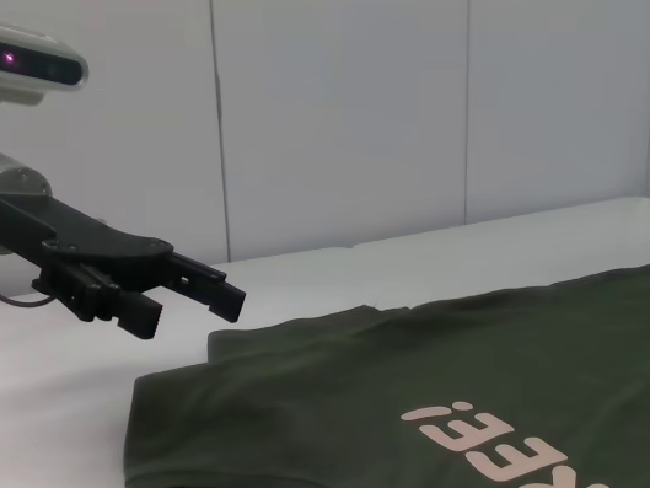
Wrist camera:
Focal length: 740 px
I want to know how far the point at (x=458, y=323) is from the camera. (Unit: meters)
0.64 meters
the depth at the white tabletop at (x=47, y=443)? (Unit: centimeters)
47 centimeters
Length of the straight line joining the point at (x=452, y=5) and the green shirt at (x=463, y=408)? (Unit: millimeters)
720 millimeters
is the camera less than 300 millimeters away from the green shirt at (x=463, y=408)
no
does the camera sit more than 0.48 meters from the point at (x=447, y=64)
yes
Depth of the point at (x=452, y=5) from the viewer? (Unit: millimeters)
1044 millimeters
